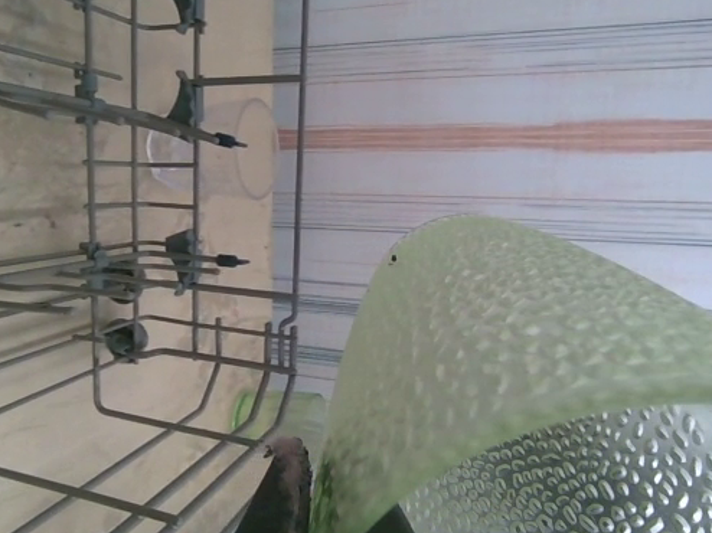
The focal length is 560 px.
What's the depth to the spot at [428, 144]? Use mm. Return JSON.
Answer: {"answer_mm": 715}
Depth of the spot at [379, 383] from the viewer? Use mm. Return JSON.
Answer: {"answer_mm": 84}
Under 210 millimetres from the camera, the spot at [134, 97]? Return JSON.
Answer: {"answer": false}
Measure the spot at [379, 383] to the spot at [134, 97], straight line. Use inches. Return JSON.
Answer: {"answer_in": 15.8}
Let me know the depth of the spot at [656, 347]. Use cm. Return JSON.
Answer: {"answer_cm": 7.0}
